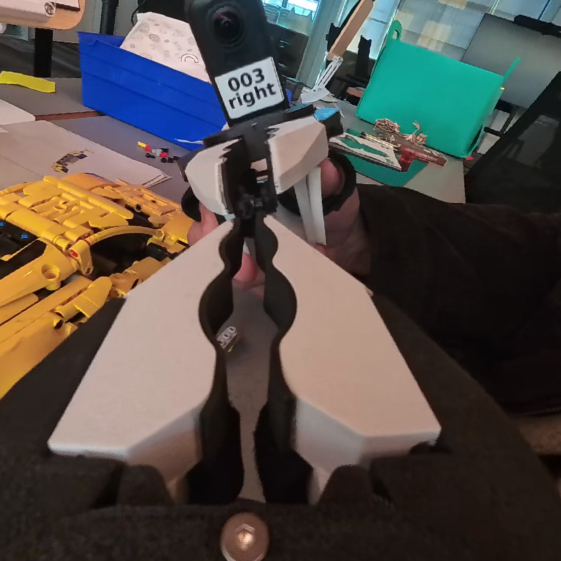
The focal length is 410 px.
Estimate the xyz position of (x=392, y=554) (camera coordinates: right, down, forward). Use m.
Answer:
(0.013, 0.032, 0.052)

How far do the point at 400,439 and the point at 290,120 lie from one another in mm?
203

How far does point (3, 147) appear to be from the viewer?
1.303 feet

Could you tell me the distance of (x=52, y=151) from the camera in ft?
1.424

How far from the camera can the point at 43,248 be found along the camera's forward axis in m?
0.204

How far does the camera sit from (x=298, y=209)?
196 mm

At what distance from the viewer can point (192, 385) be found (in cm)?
7.4

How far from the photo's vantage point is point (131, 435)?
66mm

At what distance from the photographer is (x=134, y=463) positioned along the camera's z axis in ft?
0.207

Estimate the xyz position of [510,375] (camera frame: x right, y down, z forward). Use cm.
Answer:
(17.9, 7.2, 33.6)

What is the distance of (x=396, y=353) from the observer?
84 mm

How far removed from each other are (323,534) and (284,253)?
0.070m

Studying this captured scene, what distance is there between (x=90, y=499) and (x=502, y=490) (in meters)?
0.059

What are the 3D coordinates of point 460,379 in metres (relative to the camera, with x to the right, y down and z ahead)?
(0.033, 0.018, 0.079)

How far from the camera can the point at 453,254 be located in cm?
31.3
